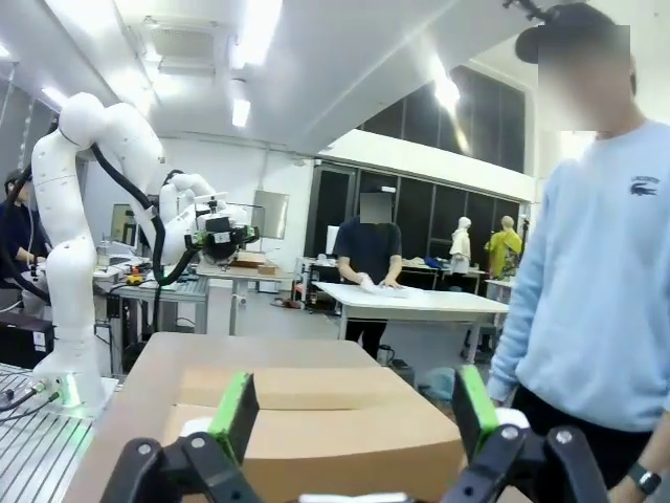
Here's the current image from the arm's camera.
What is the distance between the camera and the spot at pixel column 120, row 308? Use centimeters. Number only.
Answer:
194
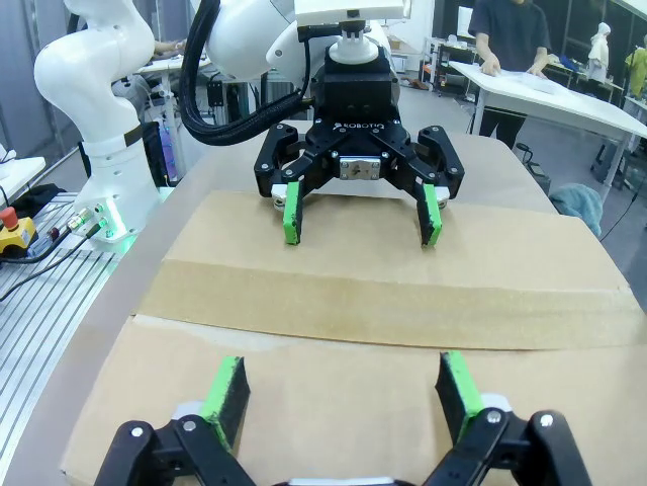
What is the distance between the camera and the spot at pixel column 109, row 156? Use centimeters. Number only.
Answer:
52
